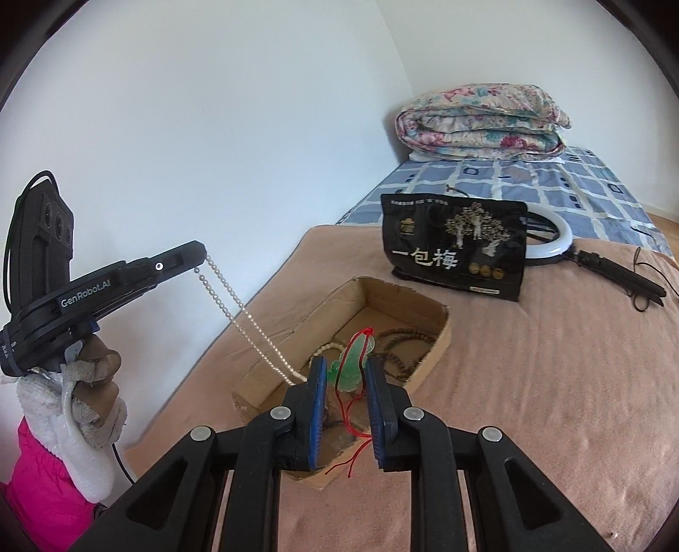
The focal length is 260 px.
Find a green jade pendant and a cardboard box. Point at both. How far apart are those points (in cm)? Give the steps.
Green jade pendant: pixel (350, 380), depth ≈ 12.0 cm
Cardboard box: pixel (364, 301), depth ≈ 42.0 cm
Difference across the image ≈ 4.5 cm
Depth difference = 42.0 - 12.0 = 30.0 cm
Straight-line distance = √(difference across the image² + depth difference²) = √(4.5² + 30.0²) = 30.3 cm
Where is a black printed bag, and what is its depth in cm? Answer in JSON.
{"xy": [467, 244], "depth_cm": 34.3}
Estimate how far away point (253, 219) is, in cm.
55.8
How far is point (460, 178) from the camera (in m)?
0.740
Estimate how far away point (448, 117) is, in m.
0.797
